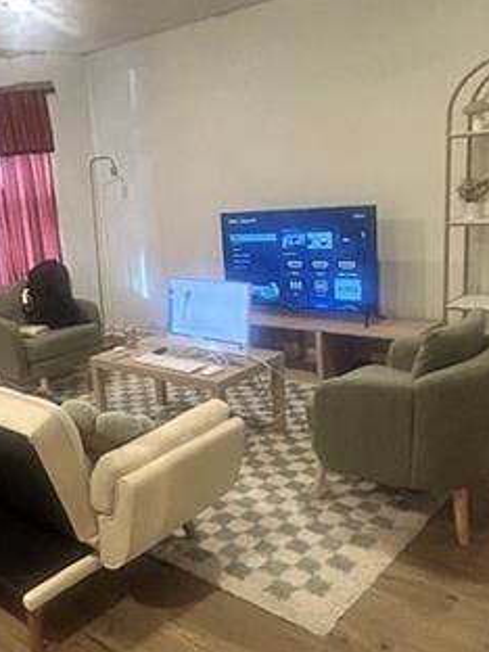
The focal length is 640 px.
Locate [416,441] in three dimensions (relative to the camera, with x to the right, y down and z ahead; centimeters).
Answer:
(60, 43, 255)

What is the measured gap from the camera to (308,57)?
14.3 ft

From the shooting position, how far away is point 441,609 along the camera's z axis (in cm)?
232

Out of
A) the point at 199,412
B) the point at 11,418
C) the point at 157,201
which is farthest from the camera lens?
the point at 157,201

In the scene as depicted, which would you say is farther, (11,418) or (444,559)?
(444,559)

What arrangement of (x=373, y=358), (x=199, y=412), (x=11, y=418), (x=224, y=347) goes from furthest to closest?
(x=373, y=358) → (x=224, y=347) → (x=199, y=412) → (x=11, y=418)

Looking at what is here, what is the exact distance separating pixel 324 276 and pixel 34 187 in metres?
2.53

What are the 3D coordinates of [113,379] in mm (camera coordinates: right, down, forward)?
(-974, 377, 4517)

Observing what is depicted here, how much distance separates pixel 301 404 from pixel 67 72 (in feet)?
11.5

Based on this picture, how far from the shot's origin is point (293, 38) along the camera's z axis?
4379mm

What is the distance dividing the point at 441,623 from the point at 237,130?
11.7 ft

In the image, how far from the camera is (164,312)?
5.64m

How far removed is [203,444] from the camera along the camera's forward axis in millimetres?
2325

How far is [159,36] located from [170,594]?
4.18m

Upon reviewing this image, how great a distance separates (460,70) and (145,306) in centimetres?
308

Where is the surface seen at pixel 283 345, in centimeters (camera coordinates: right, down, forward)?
(22, 13, 476)

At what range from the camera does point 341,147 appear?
438 cm

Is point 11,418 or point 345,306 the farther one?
point 345,306

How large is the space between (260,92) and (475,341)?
2.65m

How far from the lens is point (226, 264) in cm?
473

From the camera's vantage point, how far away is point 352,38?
418 cm

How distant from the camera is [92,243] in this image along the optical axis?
5773 millimetres

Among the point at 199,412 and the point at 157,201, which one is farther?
the point at 157,201
